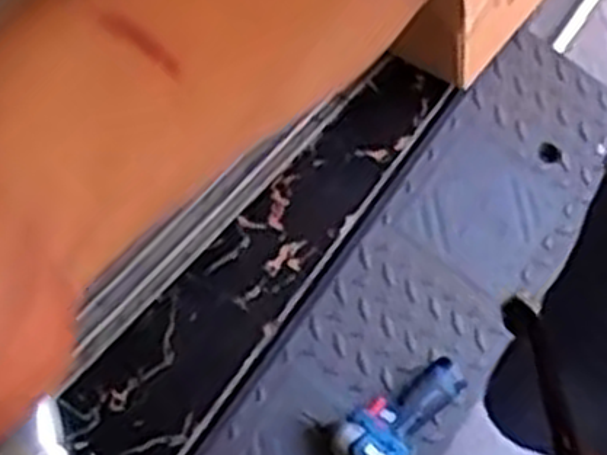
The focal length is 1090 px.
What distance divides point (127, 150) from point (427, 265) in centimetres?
118.8

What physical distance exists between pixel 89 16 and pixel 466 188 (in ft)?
4.071

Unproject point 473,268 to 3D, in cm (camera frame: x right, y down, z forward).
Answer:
(22.9, 5.5, 145.0)

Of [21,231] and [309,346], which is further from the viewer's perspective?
[309,346]

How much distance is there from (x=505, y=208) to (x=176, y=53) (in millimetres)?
1232

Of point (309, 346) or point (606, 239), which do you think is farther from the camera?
point (309, 346)

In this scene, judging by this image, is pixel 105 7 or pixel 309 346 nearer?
pixel 105 7

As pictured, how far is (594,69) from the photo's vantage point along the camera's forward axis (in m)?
1.610

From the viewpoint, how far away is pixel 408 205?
1.470m

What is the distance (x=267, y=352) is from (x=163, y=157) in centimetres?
109.7

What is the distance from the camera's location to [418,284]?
1.439 meters

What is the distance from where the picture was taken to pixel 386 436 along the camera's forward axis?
1.313m

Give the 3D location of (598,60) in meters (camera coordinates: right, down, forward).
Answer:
(0.444, -0.251, 1.617)

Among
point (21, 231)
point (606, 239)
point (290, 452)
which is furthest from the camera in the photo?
point (290, 452)

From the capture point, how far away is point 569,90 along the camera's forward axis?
5.104ft

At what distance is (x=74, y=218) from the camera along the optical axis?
0.878 feet

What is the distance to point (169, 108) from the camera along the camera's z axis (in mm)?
292

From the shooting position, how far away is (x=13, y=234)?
0.789 feet

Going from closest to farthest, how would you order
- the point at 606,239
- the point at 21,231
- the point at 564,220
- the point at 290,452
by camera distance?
1. the point at 21,231
2. the point at 606,239
3. the point at 290,452
4. the point at 564,220

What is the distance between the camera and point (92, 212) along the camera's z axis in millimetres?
275

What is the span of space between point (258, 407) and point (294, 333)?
108 millimetres

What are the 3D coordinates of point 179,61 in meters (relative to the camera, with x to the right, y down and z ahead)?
(-0.033, -0.045, 0.296)

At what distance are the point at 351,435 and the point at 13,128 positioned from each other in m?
1.104
